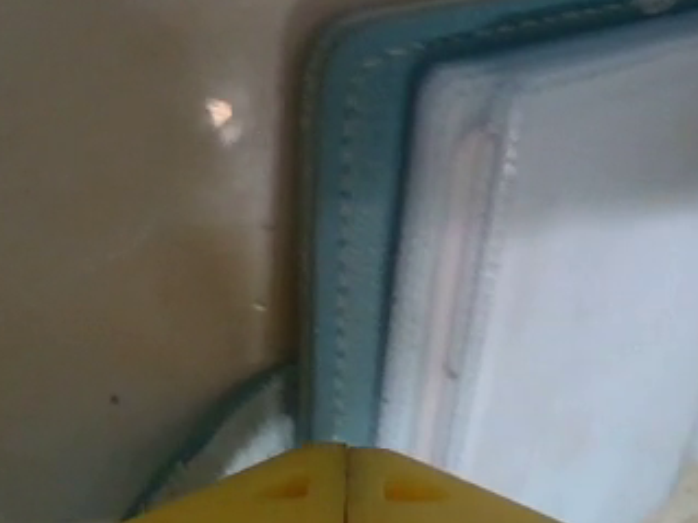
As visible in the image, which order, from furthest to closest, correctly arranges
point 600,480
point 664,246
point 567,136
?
point 600,480 > point 664,246 > point 567,136

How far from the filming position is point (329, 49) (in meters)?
0.076

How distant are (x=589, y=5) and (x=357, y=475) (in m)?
0.053

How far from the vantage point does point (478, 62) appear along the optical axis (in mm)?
81

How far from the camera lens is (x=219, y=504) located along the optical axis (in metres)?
0.080

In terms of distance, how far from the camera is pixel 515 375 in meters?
0.110

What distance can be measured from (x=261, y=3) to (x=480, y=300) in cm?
4.4

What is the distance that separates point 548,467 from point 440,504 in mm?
53

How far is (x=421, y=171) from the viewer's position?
84 millimetres

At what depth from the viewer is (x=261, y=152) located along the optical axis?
0.265 ft

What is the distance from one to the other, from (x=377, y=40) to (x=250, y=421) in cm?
4.5

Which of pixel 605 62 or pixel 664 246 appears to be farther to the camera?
pixel 664 246

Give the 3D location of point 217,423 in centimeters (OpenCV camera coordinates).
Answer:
(-1.4, 1.7, 9.6)

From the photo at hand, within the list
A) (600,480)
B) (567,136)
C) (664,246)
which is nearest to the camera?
(567,136)

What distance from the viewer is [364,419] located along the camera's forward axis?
0.339 ft

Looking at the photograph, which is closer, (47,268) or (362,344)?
(47,268)

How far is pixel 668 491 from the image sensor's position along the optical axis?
0.524 feet

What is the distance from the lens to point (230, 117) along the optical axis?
77 millimetres

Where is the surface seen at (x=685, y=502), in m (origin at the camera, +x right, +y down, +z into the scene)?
(0.077, 0.055, 0.203)

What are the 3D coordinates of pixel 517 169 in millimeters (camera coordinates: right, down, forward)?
(17, -10, 88)

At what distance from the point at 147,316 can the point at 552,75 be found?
0.046 m

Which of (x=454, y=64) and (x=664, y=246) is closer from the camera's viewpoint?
(x=454, y=64)
